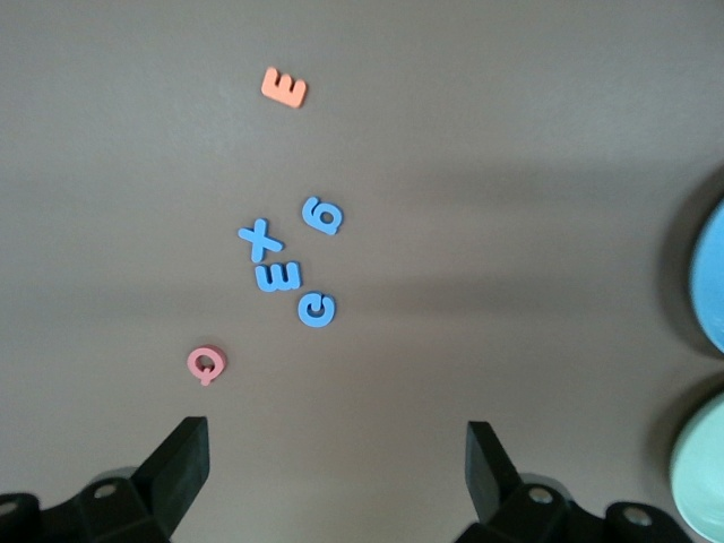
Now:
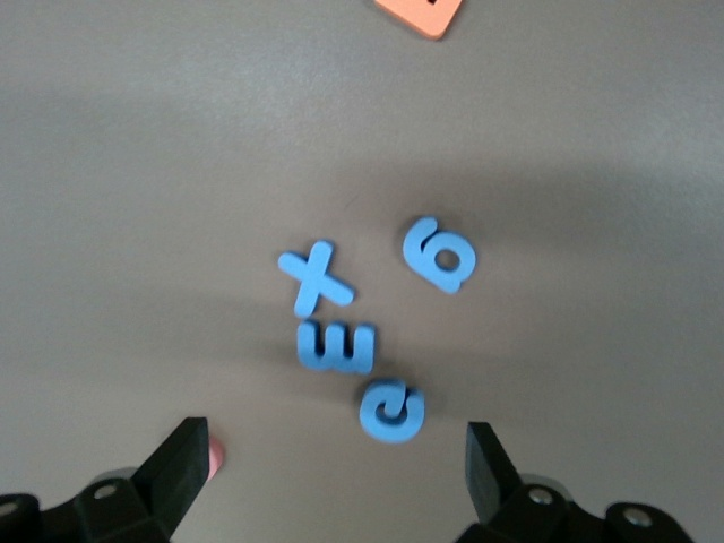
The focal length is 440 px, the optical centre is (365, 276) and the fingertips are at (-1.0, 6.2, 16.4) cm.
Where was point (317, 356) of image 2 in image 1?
[268, 283]
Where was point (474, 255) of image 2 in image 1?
[340, 212]
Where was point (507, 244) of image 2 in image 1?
[357, 204]
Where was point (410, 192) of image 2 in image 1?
[301, 185]
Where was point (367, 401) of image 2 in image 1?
[301, 304]
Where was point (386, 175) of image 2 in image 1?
[287, 178]
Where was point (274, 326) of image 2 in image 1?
[241, 270]
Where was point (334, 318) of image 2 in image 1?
[274, 260]
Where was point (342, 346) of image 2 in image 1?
[281, 275]
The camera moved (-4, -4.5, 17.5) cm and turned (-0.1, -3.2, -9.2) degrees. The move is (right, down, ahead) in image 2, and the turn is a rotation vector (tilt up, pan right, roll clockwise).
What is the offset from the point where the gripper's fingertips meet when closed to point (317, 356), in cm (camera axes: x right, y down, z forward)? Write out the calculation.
In image 1: (268, 283)
Lens distortion: small
Without the rotation = (268, 283) rotated by (0.1, 3.2, 9.2) degrees = (294, 269)
Parallax in y = 269 − 356 = -87 px
Pixels from centre = 269 − 276 = -7 px
Depth = (focal length × move down − pixels from centre × move ahead) ÷ parallax = (440 × (-4.5) − (-7) × 17.5) ÷ (-87) = (-1980 − (-122.5)) ÷ (-87) = -1857.5 ÷ (-87) = 21.4 cm
Right of the camera = (x − centre x) × depth ÷ focal length = (317 − 365) × 21.4 ÷ 440 = -2.3 cm
Down from the camera = (y − centre y) × depth ÷ focal length = (356 − 276) × 21.4 ÷ 440 = 3.9 cm
From the fingertips = (right, down, depth) − fingertips = (-2.3, 3.9, 21.4) − (-1.0, 6.2, 16.4) = (-1.3, -2.3, 5.0) cm
Between the fingers? no
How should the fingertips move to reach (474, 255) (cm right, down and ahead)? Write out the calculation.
In image 1: (340, 212)
Lens distortion: small
Without the rotation = (340, 212) rotated by (0.1, 3.2, 9.2) degrees = (375, 210)
Parallax in x = 375 − 474 = -99 px
Pixels from centre = 375 − 365 = 10 px
Depth = (focal length × move right − pixels from centre × move ahead) ÷ parallax = (440 × (-4) − 10 × 17.5) ÷ (-99) = (-1760 − 175) ÷ (-99) = -1935 ÷ (-99) = 19.5 cm
Right of the camera = (x − centre x) × depth ÷ focal length = (474 − 365) × 19.5 ÷ 440 = 4.8 cm
Down from the camera = (y − centre y) × depth ÷ focal length = (255 − 276) × 19.5 ÷ 440 = -0.9 cm
From the fingertips = (right, down, depth) − fingertips = (4.8, -0.9, 19.5) − (-1.0, 6.2, 16.4) = (5.8, -7.1, 3.1) cm
Between the fingers? no
